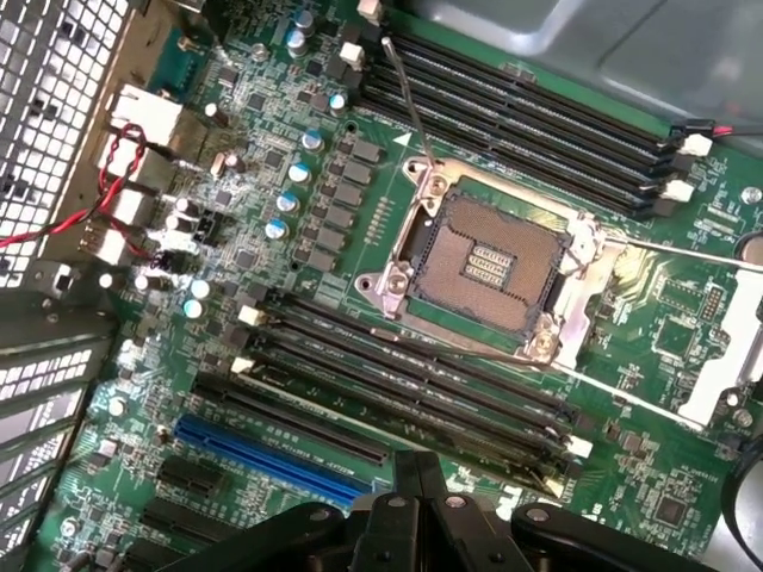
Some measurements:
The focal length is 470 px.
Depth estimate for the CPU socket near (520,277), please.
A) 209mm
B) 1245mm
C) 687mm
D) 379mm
A)
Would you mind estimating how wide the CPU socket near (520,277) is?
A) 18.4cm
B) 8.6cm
B)
